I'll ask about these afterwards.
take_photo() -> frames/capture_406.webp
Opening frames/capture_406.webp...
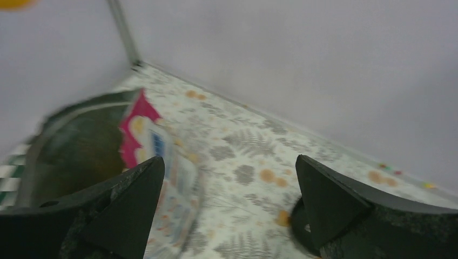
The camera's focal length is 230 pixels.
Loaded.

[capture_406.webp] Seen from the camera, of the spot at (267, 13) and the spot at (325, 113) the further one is the spot at (325, 113).
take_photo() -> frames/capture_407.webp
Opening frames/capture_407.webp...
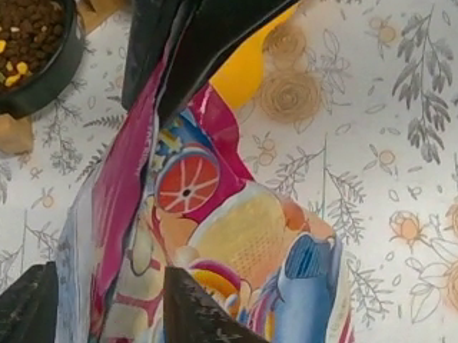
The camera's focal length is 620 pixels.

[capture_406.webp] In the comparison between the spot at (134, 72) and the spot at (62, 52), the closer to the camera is the spot at (62, 52).
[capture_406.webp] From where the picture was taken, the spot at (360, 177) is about 0.622 meters away.
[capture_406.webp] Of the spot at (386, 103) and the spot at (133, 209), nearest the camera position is the spot at (133, 209).
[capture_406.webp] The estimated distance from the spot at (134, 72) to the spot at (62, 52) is 0.232 meters.
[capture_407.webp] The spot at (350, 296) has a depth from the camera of 0.401 meters.
